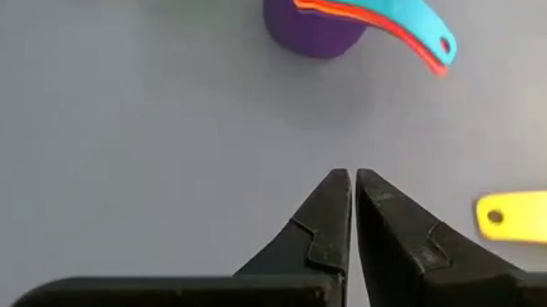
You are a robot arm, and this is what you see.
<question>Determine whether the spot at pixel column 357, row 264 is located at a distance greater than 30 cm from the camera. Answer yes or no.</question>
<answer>No.</answer>
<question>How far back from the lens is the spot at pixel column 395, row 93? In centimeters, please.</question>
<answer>30 cm.</answer>
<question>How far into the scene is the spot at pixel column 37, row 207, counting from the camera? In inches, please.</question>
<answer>9 in.</answer>
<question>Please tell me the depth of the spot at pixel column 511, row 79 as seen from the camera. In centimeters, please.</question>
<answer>33 cm.</answer>
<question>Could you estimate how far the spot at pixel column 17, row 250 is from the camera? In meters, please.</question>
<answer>0.22 m.</answer>
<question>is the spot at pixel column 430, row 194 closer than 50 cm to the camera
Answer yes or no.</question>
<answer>Yes.</answer>
